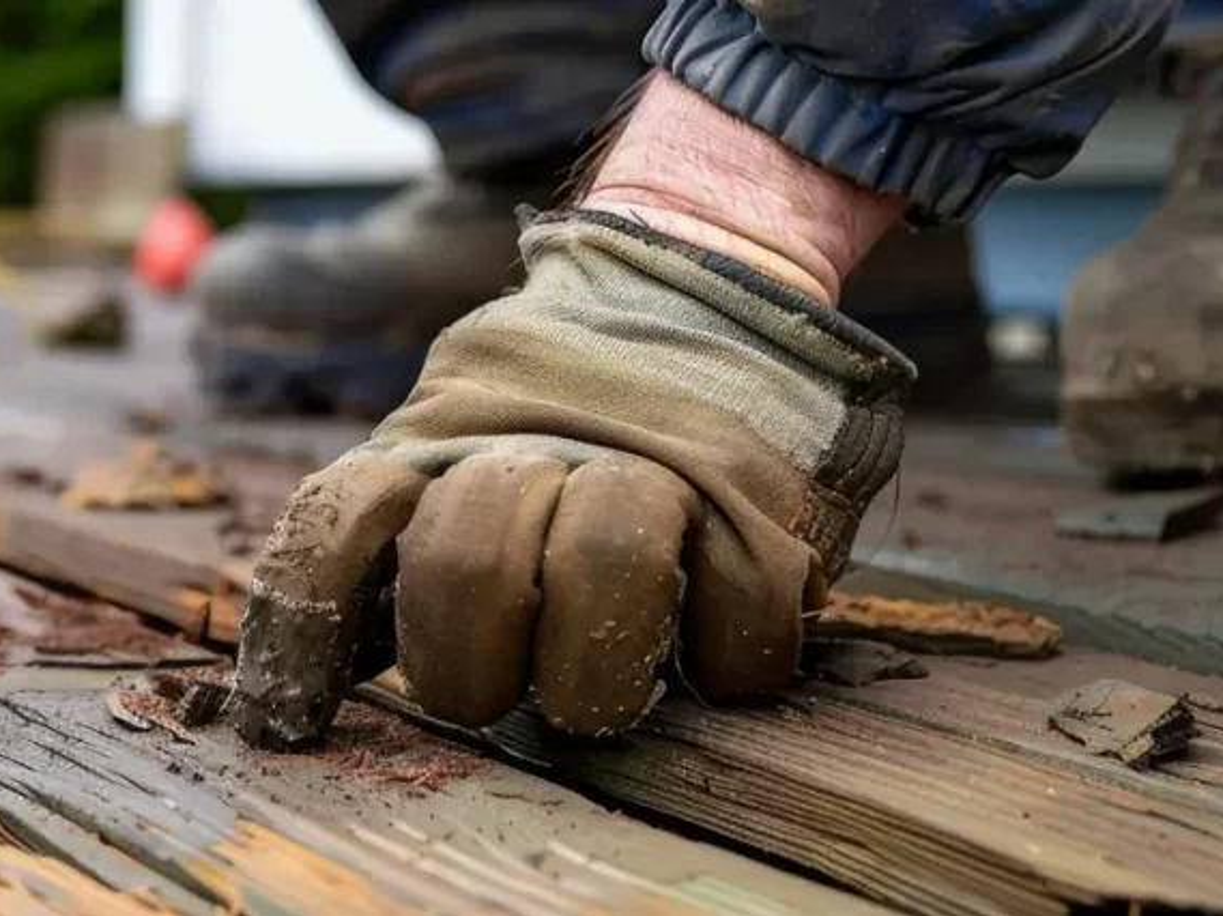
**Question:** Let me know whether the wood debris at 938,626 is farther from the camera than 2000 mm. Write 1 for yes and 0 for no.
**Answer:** 0

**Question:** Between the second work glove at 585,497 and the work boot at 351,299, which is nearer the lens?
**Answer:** second work glove

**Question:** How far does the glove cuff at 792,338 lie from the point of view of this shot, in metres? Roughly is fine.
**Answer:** 0.67

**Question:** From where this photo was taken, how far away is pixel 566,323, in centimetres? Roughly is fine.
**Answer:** 68

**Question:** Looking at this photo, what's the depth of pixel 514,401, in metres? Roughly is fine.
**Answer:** 0.67

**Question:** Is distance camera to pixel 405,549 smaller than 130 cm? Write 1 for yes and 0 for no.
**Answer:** 1

